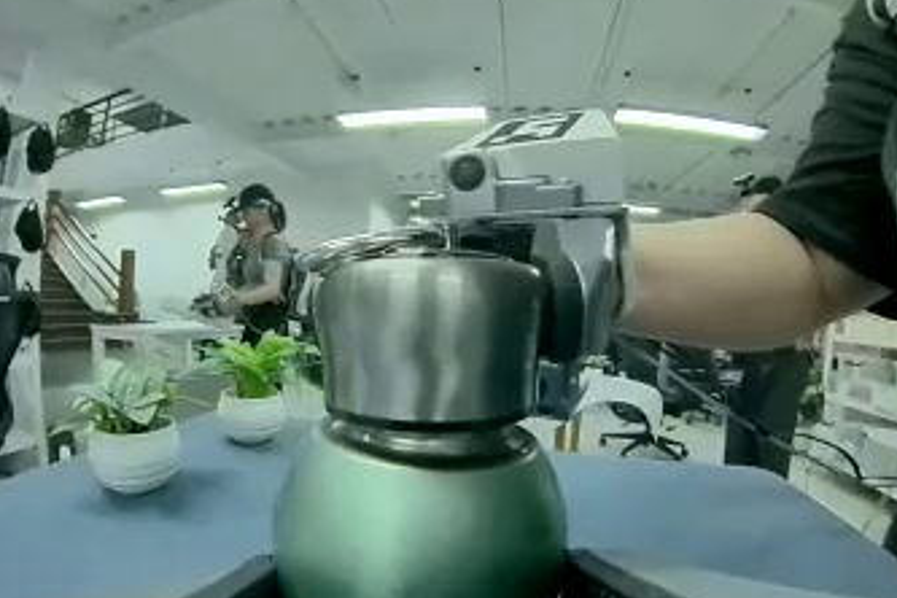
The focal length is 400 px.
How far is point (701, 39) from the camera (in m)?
1.905
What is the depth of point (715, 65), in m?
2.132
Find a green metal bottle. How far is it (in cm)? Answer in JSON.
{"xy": [424, 593], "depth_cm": 7.5}
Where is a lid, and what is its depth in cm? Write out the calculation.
Position in the image: (424, 338)
Opposite edges: (429, 254), (429, 429)
Span in the image = 429 - 254 = 175 px
Actual span ~ 3.5 cm
Depth = focal length * actual span / span in the image = 400 * 3.5 / 175 = 8.0 cm
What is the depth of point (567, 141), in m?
0.166
